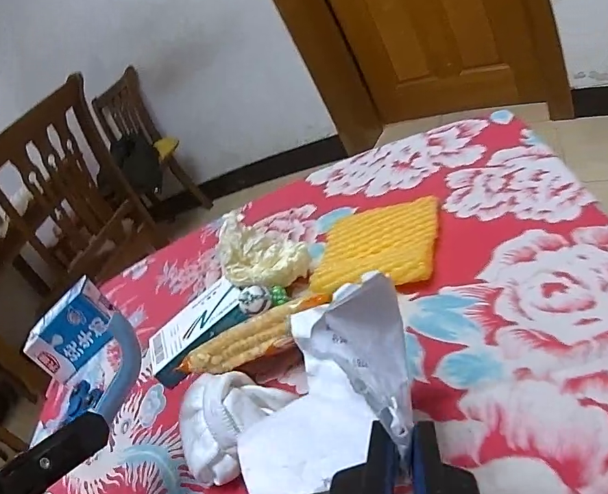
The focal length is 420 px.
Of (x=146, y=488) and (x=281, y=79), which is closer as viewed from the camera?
(x=146, y=488)

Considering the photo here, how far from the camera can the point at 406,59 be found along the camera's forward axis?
1.753 metres

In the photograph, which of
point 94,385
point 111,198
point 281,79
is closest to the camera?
point 94,385

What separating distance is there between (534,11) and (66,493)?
1.700m

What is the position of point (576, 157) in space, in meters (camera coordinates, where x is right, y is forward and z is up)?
(0.868, 1.162, 0.337)

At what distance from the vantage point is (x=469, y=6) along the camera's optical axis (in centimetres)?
145.4

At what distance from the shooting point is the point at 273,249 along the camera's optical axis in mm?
286

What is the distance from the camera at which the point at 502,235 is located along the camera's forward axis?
0.241 m

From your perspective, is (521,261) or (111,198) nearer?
(521,261)

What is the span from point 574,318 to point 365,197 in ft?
0.720

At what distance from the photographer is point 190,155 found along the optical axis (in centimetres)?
223.5

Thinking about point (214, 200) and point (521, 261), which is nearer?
point (521, 261)

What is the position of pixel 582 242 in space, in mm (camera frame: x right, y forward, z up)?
(156, 203, 8)

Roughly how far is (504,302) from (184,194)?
2349 mm

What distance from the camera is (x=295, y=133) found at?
1942 millimetres

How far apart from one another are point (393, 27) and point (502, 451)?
1.893 metres

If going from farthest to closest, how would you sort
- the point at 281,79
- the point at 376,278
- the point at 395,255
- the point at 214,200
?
1. the point at 214,200
2. the point at 281,79
3. the point at 395,255
4. the point at 376,278

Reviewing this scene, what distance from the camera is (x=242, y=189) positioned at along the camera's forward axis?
2.268 m

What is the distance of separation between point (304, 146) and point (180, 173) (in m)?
0.702

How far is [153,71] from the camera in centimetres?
193.3

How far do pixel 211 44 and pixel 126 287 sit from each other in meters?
1.599

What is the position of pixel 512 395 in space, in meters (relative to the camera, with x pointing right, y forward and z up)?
(0.089, 0.157, -0.063)

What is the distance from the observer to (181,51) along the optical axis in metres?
1.817
